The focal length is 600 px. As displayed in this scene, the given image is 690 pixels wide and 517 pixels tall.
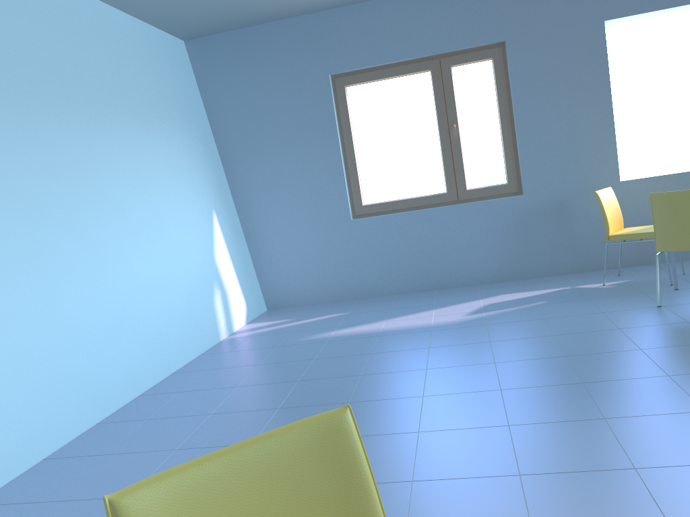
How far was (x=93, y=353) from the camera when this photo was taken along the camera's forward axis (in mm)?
3147

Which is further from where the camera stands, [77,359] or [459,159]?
[459,159]

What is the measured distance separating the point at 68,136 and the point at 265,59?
7.65ft

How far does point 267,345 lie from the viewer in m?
4.19

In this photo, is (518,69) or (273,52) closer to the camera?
(518,69)

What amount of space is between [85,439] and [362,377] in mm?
1402

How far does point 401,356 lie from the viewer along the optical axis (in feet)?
11.3

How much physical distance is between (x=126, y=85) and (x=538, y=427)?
3.40 meters

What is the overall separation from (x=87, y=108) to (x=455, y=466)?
291cm

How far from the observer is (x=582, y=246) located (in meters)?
4.96

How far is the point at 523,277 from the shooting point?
508 centimetres

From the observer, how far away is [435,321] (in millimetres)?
4137

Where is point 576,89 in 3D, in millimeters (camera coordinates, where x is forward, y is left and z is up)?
(4797, -1858, 1355)

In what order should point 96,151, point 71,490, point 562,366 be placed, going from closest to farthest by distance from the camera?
point 71,490
point 562,366
point 96,151

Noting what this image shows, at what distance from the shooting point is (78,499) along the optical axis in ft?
7.46

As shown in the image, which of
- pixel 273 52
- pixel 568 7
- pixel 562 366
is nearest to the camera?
pixel 562 366

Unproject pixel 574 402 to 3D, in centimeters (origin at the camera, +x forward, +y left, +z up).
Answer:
(244, -94, -59)

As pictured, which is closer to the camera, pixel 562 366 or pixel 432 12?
pixel 562 366

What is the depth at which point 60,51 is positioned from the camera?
344 cm

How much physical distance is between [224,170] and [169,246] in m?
1.52

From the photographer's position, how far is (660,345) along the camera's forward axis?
2.96 meters

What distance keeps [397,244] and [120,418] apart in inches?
111

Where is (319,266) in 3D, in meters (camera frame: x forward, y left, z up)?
(5.38, 0.23, -0.08)
